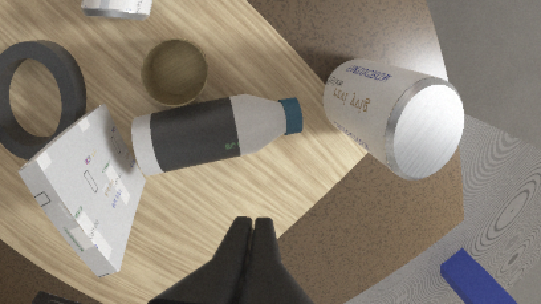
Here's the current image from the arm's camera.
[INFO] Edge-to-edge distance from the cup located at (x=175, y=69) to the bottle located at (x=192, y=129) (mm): 5
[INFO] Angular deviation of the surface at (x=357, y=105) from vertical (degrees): 0
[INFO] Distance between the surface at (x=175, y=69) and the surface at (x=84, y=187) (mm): 118
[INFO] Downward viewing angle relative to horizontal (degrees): 64
